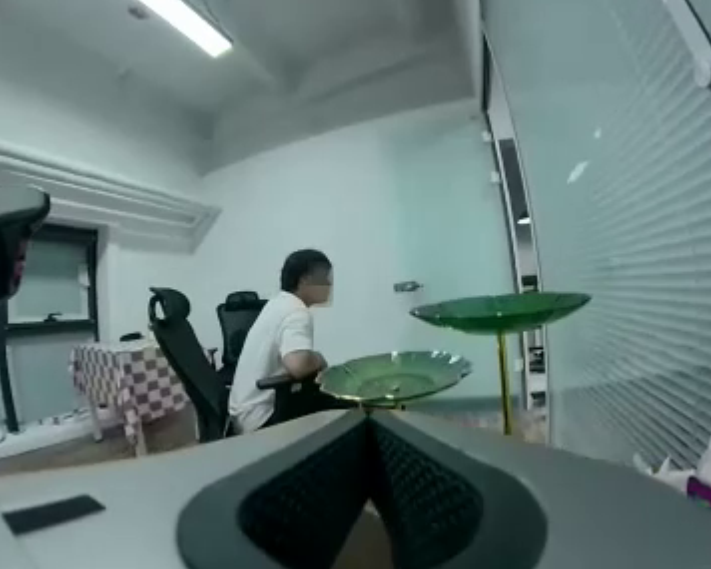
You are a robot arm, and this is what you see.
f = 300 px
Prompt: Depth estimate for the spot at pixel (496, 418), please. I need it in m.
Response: 2.05 m.

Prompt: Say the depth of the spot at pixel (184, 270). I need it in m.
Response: 3.25 m.

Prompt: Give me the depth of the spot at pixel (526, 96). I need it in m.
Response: 0.90 m.

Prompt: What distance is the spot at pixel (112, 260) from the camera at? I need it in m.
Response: 2.43 m.

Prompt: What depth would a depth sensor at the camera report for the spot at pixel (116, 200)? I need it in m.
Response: 2.42 m.

